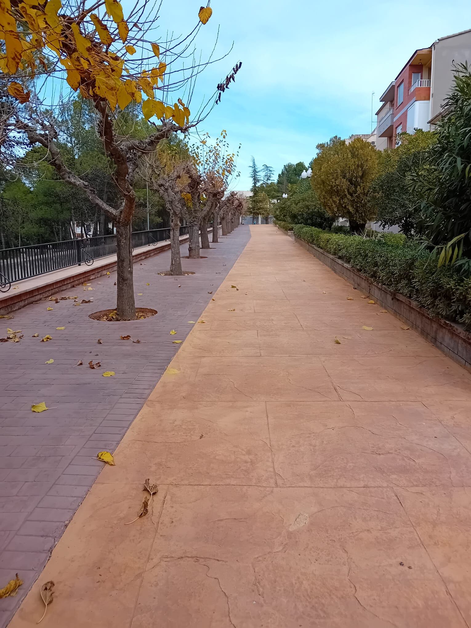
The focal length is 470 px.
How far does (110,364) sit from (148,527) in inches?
125

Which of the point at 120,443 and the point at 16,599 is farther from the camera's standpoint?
the point at 120,443

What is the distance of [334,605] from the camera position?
2.10m

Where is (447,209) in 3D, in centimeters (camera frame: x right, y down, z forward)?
(287, -142, 639)

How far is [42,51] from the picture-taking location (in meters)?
3.76

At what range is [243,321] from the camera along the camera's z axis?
26.0 ft

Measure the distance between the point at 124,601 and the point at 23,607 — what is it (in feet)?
1.45

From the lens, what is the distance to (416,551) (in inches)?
95.8

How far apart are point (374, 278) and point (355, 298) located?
1.94ft

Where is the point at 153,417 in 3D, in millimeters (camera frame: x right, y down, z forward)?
(-716, 904, 4117)

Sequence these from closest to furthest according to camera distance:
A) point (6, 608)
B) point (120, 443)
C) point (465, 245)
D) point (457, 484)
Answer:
point (6, 608), point (457, 484), point (120, 443), point (465, 245)

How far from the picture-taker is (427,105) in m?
26.8

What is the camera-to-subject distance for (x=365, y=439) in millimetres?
3658

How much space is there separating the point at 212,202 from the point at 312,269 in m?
7.55

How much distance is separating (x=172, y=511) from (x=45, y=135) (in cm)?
654

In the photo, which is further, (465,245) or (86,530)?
(465,245)

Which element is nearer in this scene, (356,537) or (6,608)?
(6,608)

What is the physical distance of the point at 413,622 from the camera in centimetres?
201

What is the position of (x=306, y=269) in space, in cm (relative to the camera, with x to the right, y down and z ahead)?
(241, -150, 1600)

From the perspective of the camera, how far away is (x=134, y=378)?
5.10 m

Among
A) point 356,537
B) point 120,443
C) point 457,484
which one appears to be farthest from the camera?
point 120,443

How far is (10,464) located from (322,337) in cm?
461

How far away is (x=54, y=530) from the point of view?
260 centimetres
